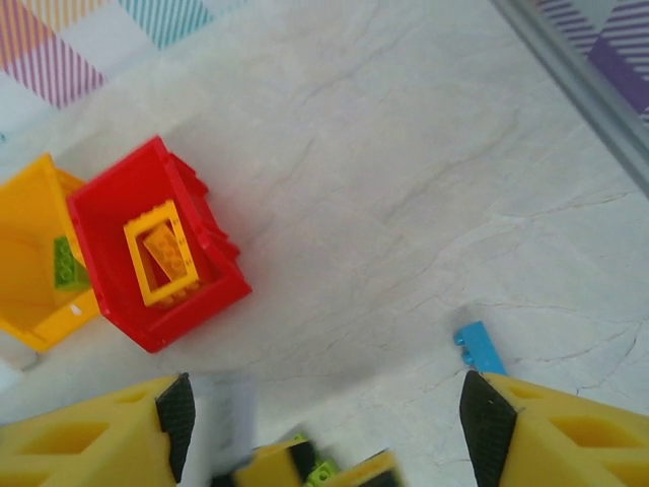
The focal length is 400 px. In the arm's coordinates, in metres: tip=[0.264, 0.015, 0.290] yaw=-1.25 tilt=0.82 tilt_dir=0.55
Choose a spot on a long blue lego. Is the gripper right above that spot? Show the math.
Long blue lego: pixel (481, 355)
Spot straight below the gripper: (401, 384)
Error right in the image ≈ 0.066 m
Error up in the image ≈ 0.021 m
Image right, in the arm's axes = (cos(yaw), sin(yaw)) = (cos(-1.25), sin(-1.25)) = (0.315, -0.949)
Image up, in the arm's axes = (-sin(yaw), cos(yaw)) = (0.949, 0.315)
Move = error right * image right + error up * image up = 0.066 * (0.315, -0.949) + 0.021 * (0.949, 0.315) = (0.041, -0.056) m
Target = tip + move = (0.264, 0.015) + (0.041, -0.056) = (0.305, -0.041) m
Length of the move = sqrt(0.041^2 + (-0.056)^2) = 0.069 m
Lined up (within 0.02 m)? 0.069 >= 0.02, so no
